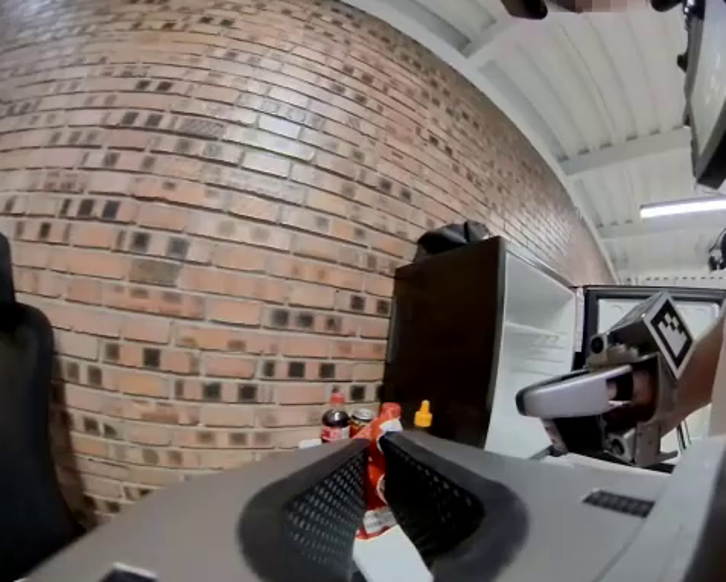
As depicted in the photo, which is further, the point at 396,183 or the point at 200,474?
the point at 396,183

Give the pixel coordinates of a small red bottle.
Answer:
(375, 483)

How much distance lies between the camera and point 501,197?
97.6 cm

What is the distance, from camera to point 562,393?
13.5 cm

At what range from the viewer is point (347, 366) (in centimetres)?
57.1

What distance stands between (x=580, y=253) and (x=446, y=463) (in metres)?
2.56

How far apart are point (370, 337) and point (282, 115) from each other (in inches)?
25.74

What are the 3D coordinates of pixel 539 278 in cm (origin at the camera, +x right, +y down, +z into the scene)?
(38.2, -3.7, 42.8)

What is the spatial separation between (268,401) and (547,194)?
1977 millimetres

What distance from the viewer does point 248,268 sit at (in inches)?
19.18

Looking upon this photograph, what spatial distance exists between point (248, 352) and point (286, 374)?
101 millimetres

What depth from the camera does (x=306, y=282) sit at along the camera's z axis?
0.54 metres

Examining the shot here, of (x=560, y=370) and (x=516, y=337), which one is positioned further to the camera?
(x=516, y=337)

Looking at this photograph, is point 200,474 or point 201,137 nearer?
point 200,474

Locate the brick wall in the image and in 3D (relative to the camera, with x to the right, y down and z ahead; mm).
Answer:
(203, 214), at (-351, -178, 449)

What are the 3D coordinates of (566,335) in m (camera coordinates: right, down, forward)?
(0.556, 0.107, 0.490)

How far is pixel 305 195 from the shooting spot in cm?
55.6

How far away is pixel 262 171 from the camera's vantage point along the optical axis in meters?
0.51

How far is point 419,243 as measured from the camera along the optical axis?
687 mm
